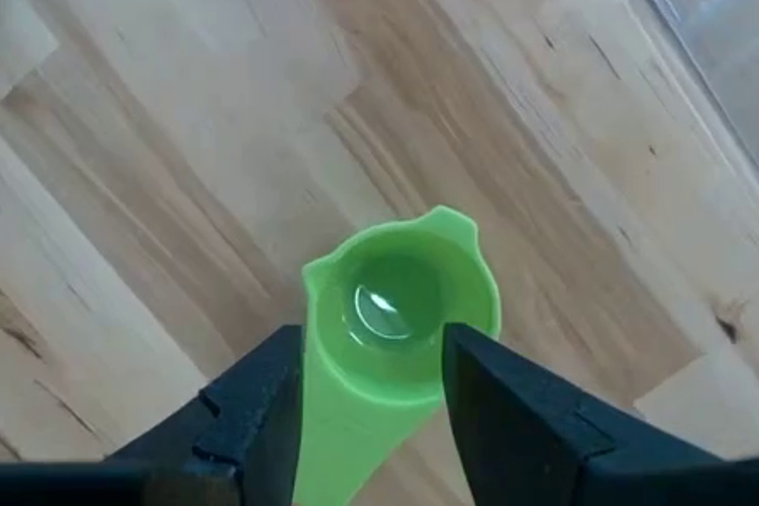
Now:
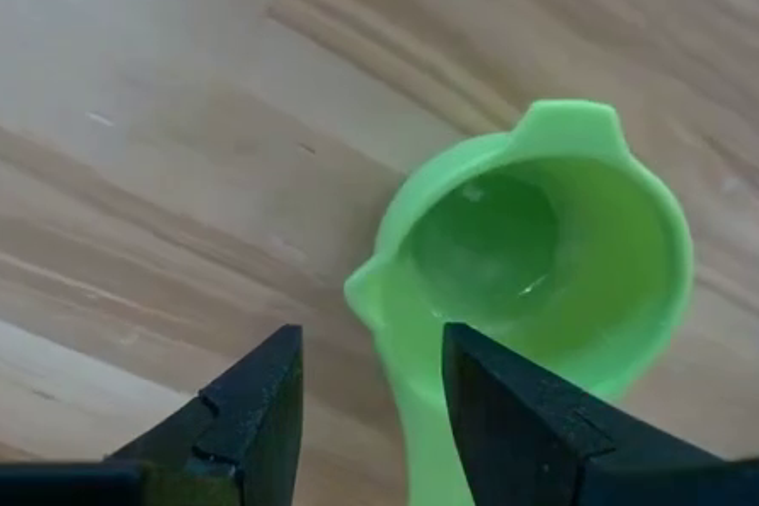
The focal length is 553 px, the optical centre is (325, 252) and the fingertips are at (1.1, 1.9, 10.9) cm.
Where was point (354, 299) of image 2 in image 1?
[307, 278]
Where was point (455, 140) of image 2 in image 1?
[393, 225]
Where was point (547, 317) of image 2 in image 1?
[411, 357]
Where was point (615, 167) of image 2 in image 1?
[470, 256]
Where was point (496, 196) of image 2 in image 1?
[405, 269]
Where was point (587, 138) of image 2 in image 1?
[458, 234]
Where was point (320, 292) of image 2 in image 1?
[280, 287]
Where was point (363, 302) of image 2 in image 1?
[311, 282]
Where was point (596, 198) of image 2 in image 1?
[459, 281]
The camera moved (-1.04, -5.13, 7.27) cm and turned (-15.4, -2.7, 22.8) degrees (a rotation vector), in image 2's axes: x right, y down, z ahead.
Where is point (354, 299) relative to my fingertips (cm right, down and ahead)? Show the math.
Same point in image 1: (307, 278)
Lens distortion: small
Corrected for the turn = (307, 278) rotated by (15.4, 2.7, -22.8) degrees = (314, 131)
Disparity in y = 131 − 299 = -168 px
Pixels from centre = 131 − 252 = -121 px
Depth = (focal length × move down − pixels from centre × move ahead) ÷ disparity = (553 × (-5.13) − (-121) × 7.27) ÷ (-168) = (-2836.89 − (-879.67)) ÷ (-168) = -1957.22 ÷ (-168) = 11.7 cm
Right of the camera = (x − centre x) × depth ÷ focal length = (354 − 325) × 11.7 ÷ 553 = 0.6 cm
Down from the camera = (y − centre y) × depth ÷ focal length = (299 − 252) × 11.7 ÷ 553 = 1.0 cm
Offset = (right, down, depth) − fingertips = (0.6, 1.0, 11.7) − (1.1, 1.9, 10.9) = (-0.5, -0.9, 0.8) cm
Between the fingers? maybe
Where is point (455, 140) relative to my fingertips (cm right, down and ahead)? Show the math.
Same point in image 1: (393, 225)
Lens distortion: small
Corrected for the turn = (393, 225) rotated by (15.4, 2.7, -22.8) degrees = (376, 42)
Disparity in y = 42 − 140 = -98 px
Pixels from centre = 42 − 252 = -210 px
Depth = (focal length × move down − pixels from centre × move ahead) ÷ disparity = (553 × (-5.13) − (-210) × 7.27) ÷ (-98) = (-2836.89 − (-1526.7)) ÷ (-98) = -1310.19 ÷ (-98) = 13.4 cm
Right of the camera = (x − centre x) × depth ÷ focal length = (455 − 325) × 13.4 ÷ 553 = 3.2 cm
Down from the camera = (y − centre y) × depth ÷ focal length = (140 − 252) × 13.4 ÷ 553 = -2.7 cm
Offset = (right, down, depth) − fingertips = (3.2, -2.7, 13.4) − (1.1, 1.9, 10.9) = (2.1, -4.6, 2.5) cm
Between the fingers? no
